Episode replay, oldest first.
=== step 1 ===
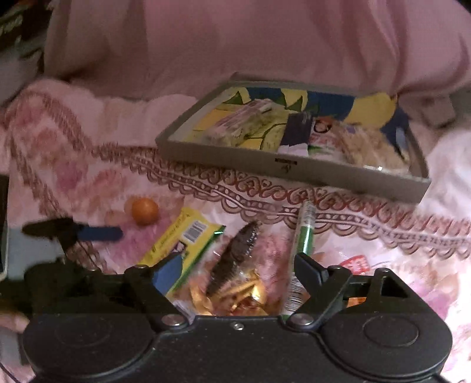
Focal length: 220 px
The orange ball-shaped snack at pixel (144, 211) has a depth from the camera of two hundred thirty-four millimetres.
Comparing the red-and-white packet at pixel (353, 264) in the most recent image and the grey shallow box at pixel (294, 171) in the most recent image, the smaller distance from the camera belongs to the red-and-white packet.
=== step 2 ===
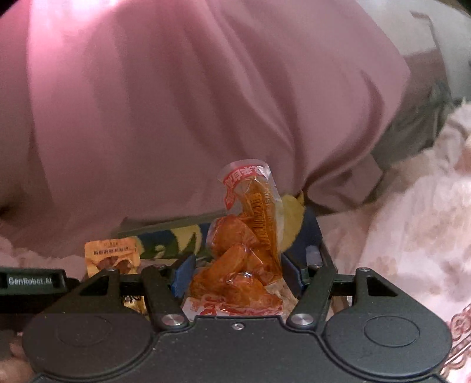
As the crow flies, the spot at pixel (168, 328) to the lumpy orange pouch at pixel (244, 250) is seventy-eight millimetres.
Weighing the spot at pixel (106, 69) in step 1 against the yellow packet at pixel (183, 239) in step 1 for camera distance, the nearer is the yellow packet at pixel (183, 239) in step 1.
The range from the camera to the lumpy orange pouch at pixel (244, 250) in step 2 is one hundred twenty-seven millimetres.
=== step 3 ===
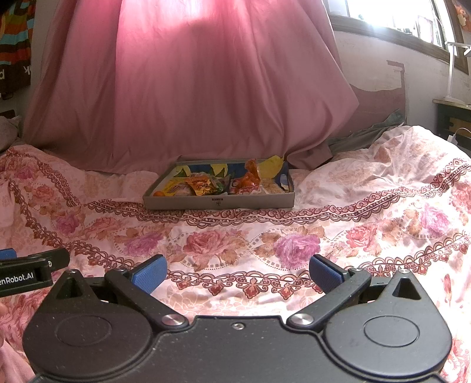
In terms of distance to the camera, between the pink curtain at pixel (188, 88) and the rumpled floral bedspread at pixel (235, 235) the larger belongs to the pink curtain.
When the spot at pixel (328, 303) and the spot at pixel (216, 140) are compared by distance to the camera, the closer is the spot at pixel (328, 303).
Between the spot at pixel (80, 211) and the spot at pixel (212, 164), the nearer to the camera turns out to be the spot at pixel (80, 211).
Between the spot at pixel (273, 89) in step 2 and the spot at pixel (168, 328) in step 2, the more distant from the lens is the spot at pixel (273, 89) in step 2.
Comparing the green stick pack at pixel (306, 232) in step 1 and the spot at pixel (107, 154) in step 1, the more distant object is the spot at pixel (107, 154) in step 1.
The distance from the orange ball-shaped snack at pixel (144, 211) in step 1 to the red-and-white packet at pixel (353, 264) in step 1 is two hundred fourteen millimetres.
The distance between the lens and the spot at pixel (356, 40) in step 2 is two hundred twenty-three millimetres.
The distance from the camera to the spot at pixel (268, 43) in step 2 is two hundred forty-eight millimetres.
